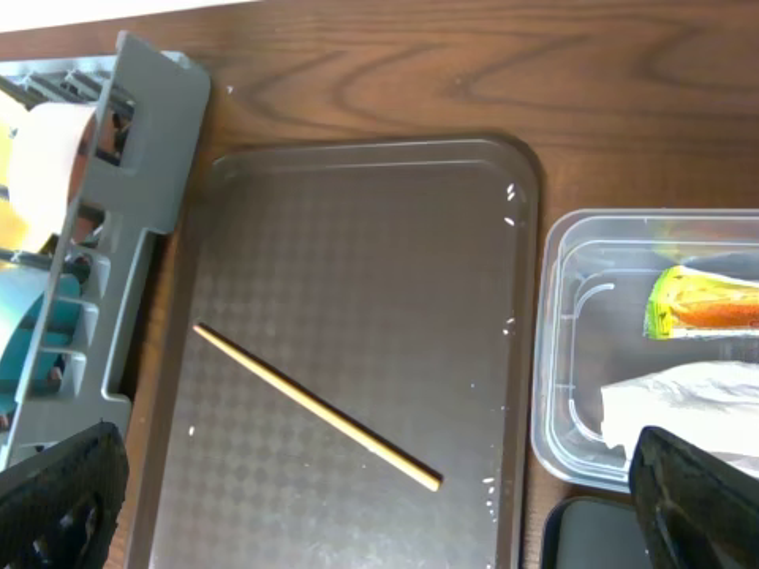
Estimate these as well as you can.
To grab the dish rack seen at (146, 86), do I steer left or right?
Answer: Left.
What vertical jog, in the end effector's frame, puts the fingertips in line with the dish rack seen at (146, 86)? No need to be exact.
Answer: Up by 4 cm.
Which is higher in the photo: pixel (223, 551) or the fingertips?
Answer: The fingertips.
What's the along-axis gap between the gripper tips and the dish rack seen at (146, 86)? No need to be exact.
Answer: About 38 cm.
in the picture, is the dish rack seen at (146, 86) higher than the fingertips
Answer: Yes.
